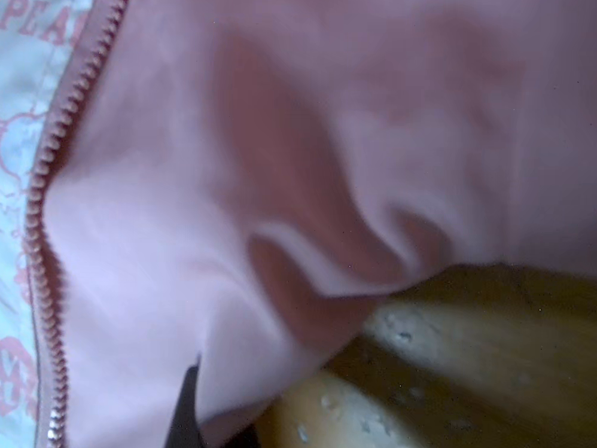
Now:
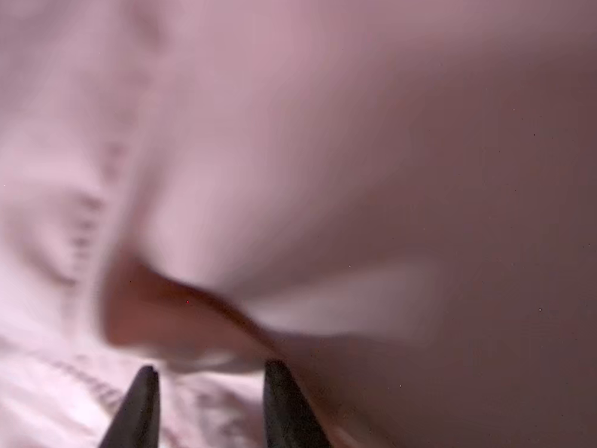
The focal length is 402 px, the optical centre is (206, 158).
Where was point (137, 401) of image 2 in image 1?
moved
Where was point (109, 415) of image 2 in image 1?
moved
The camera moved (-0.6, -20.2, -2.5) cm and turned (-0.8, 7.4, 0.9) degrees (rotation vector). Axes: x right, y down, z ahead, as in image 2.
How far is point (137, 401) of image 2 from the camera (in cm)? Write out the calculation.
In image 1: it moved, so can't triangulate
Depth ≈ 7.4 cm
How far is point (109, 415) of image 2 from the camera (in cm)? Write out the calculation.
In image 1: it moved, so can't triangulate
Depth ≈ 7.5 cm
